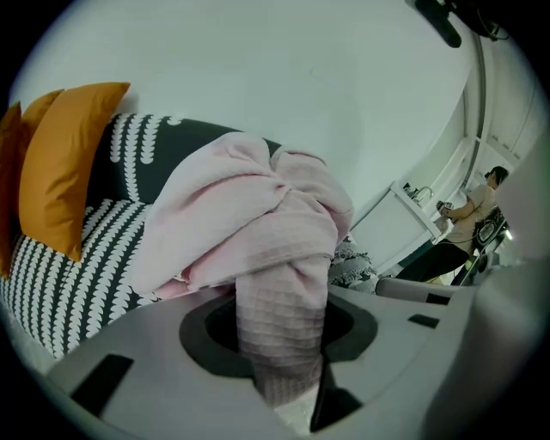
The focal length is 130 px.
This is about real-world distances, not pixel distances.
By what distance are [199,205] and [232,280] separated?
0.193 ft

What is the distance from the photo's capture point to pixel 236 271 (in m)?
0.077

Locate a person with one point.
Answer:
(477, 206)

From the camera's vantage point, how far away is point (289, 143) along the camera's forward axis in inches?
17.60

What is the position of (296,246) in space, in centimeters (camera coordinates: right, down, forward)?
(1.3, 1.7, 7.6)

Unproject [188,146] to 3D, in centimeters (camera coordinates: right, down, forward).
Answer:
(-25.3, -21.2, 31.2)

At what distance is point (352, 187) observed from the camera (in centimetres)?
69.8

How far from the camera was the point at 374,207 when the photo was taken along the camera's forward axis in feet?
2.993

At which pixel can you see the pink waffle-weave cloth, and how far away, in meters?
(250, 215), 0.084 meters

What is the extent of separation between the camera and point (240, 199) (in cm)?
8.5

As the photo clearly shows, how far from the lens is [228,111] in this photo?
324mm

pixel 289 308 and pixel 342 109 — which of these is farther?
pixel 342 109

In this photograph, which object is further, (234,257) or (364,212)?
(364,212)

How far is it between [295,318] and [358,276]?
11.15 inches

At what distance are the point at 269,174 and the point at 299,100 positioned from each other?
0.447 meters

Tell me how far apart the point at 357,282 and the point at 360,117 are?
62.0cm

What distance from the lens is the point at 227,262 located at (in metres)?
0.081

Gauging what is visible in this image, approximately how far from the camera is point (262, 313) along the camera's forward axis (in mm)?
69
